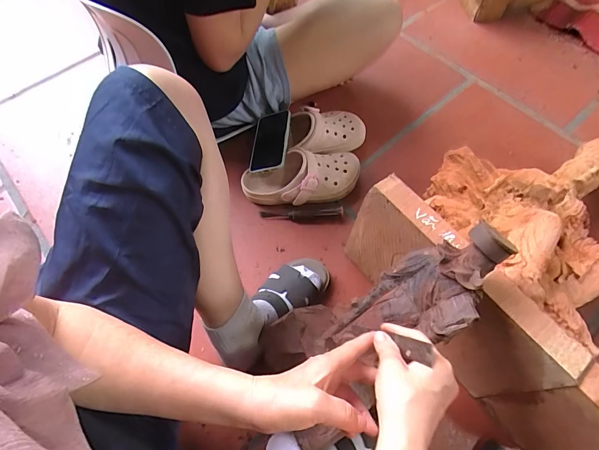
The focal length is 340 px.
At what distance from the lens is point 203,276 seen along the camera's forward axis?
1.459 feet

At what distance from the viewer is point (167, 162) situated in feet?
1.07

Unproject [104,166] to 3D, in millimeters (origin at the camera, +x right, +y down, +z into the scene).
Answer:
(-185, -55, 324)

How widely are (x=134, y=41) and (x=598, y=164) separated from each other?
0.84 meters

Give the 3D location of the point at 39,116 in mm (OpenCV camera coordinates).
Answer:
(-650, -272, 856)

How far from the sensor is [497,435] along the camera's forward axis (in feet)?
1.75

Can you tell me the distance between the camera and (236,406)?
0.30 m

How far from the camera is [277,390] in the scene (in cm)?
30.8

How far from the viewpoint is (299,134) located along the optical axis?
0.78m

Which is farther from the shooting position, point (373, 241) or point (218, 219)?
point (373, 241)

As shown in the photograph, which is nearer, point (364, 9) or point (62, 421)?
point (62, 421)

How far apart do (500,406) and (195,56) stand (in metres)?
0.78

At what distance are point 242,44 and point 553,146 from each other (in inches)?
28.72

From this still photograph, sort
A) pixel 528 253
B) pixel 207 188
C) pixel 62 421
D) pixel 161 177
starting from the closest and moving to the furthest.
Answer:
1. pixel 62 421
2. pixel 161 177
3. pixel 207 188
4. pixel 528 253

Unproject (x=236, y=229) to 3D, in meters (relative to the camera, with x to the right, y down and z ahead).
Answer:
(-0.128, 0.008, 0.695)

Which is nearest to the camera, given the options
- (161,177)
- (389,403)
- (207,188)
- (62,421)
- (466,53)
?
(62,421)

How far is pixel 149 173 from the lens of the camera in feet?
1.07

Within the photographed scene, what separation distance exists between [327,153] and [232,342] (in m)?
0.43

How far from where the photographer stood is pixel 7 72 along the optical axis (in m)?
1.13

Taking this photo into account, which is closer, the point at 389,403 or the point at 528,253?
the point at 389,403

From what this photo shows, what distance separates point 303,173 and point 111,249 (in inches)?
16.02

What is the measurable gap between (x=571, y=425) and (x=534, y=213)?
0.903 ft

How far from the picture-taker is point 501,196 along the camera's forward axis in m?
0.57
